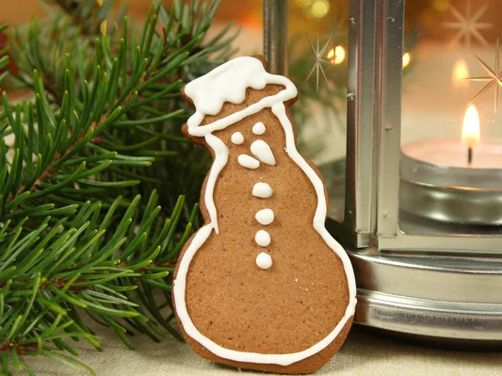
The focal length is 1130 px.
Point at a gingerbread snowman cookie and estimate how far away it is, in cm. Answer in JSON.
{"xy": [260, 235], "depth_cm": 28.2}
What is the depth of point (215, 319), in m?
0.28
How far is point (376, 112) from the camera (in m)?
0.28
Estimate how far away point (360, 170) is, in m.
0.29
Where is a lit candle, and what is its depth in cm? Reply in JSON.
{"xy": [472, 161], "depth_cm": 30.7}
